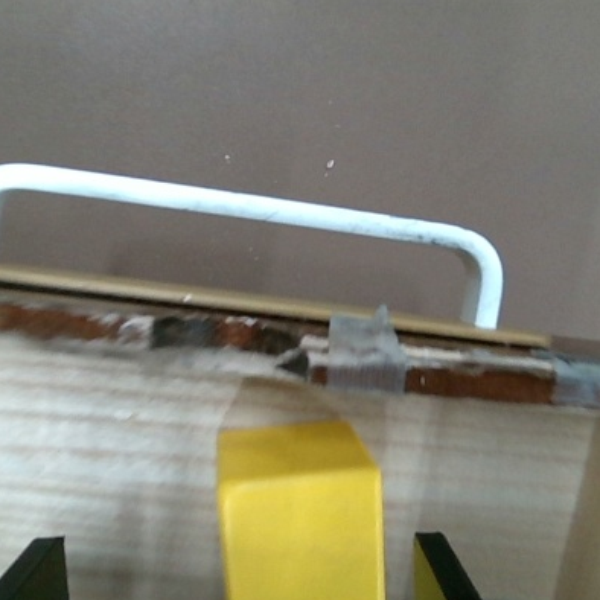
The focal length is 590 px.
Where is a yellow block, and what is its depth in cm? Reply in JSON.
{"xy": [299, 488], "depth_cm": 16.4}
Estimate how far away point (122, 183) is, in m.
0.169
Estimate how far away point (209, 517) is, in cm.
22.0
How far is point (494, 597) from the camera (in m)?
0.242
